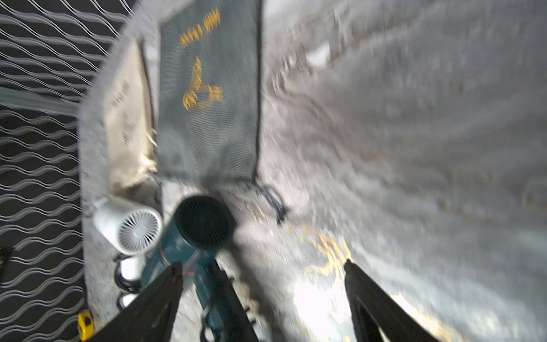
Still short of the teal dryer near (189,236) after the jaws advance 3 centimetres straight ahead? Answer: yes
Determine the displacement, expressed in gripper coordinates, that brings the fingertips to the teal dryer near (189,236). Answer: left: 7.1 centimetres, then down: 4.5 centimetres, then forward: 6.9 centimetres
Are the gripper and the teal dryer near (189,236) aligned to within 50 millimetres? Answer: no
